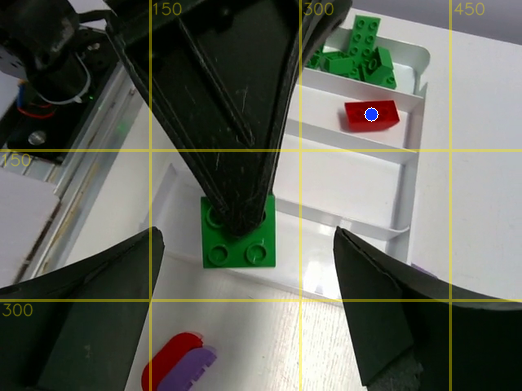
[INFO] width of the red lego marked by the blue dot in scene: 37 mm
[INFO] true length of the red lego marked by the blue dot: 64 mm
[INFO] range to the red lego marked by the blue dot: 394 mm
